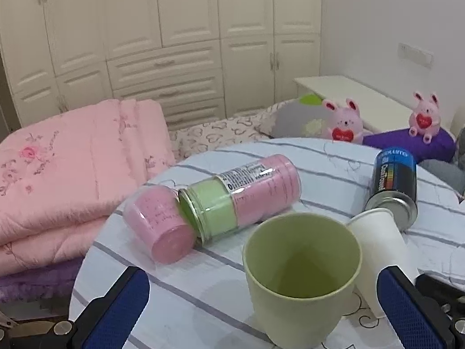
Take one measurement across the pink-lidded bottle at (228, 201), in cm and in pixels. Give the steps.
Real size ≈ 13.6 cm
Opposite edges: (187, 218), (298, 174)
Size in pixels = √((298 − 187)² + (218 − 174)²) = 119 px
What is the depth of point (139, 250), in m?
0.300
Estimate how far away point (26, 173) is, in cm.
70.4
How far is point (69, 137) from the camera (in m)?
0.937
